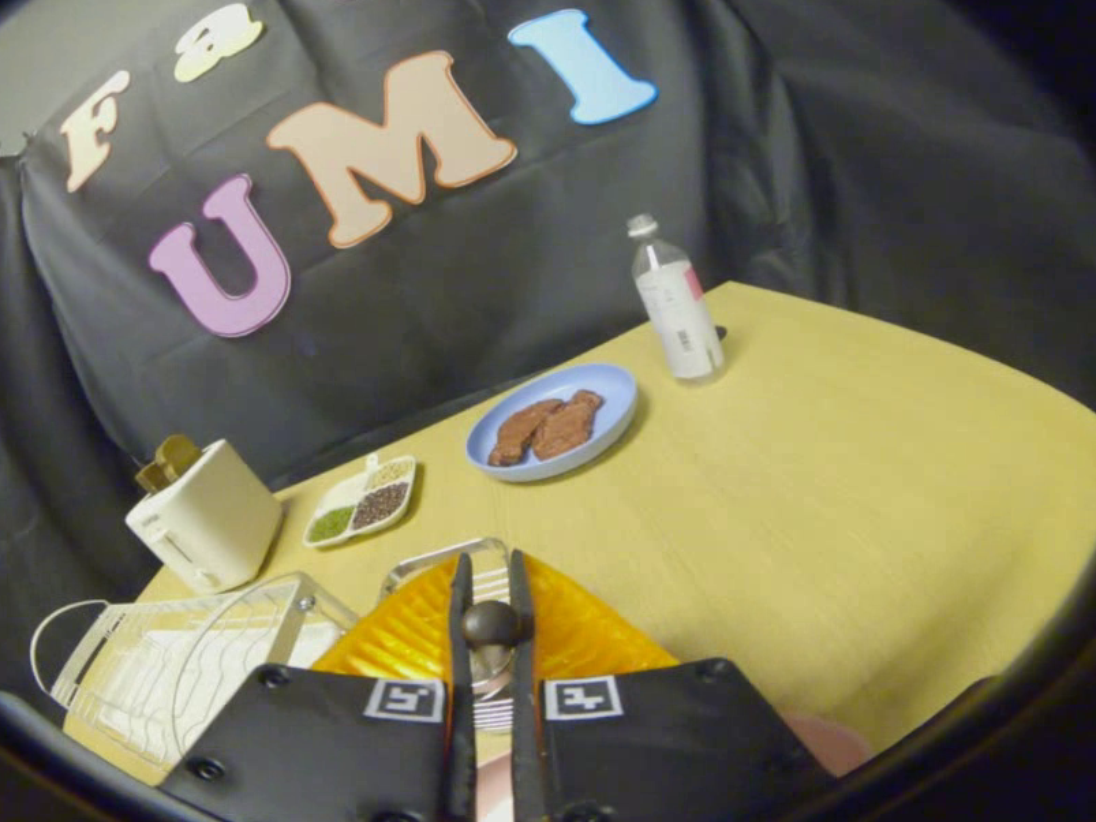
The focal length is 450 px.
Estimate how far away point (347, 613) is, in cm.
29.8
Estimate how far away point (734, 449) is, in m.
0.324
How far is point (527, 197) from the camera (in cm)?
69.7
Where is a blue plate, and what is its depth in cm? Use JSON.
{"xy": [599, 377], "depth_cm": 51.3}
